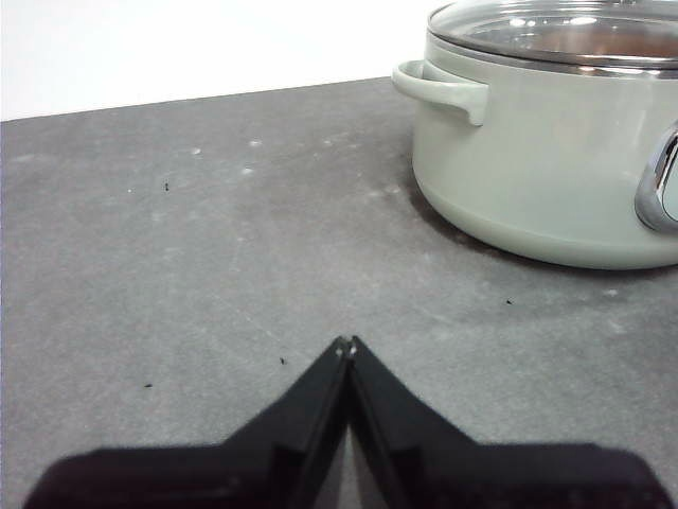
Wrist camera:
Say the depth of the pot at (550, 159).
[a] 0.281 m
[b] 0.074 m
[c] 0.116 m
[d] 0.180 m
[a]
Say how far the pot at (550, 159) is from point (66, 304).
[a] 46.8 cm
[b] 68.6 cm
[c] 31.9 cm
[c]
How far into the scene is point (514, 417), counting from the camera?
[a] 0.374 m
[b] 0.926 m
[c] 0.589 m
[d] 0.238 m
[d]
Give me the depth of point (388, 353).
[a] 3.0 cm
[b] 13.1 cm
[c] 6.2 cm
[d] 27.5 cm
[d]
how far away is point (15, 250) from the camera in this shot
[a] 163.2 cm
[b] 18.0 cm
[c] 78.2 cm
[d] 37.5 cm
[d]
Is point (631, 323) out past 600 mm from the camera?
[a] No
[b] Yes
[a]
